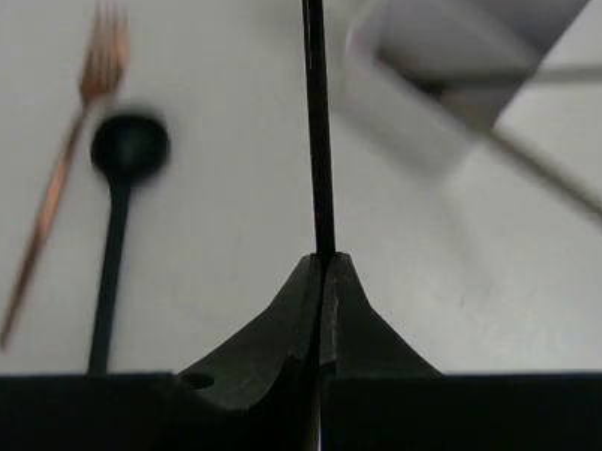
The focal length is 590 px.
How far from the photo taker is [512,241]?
0.37m

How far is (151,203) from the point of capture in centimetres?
38.3

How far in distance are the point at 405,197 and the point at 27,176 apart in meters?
0.24

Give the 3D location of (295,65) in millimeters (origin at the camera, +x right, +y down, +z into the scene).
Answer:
(-3, -110, 404)

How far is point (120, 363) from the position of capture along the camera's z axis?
357 millimetres

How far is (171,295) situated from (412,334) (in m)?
0.15

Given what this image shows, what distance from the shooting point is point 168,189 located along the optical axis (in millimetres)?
385

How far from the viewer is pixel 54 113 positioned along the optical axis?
1.314 ft

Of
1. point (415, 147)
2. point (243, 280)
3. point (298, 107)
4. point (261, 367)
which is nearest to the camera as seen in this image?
point (261, 367)

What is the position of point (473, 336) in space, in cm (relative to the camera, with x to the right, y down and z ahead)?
(10.5, 6.7, 35.6)

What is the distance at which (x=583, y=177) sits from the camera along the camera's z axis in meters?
0.38

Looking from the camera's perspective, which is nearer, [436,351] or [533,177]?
[436,351]

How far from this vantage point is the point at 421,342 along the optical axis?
356 mm

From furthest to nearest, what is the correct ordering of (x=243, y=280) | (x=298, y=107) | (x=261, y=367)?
(x=298, y=107) → (x=243, y=280) → (x=261, y=367)

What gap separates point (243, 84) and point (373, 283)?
0.525ft

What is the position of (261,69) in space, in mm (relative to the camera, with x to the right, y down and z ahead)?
(-27, -107, 404)

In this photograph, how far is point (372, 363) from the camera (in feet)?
0.27

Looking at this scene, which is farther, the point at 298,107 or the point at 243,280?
the point at 298,107

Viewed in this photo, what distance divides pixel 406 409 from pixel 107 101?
15.69 inches

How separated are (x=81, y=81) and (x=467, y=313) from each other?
295mm

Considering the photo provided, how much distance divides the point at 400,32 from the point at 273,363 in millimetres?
287

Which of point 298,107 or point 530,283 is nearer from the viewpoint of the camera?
point 530,283

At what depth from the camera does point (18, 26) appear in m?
0.42
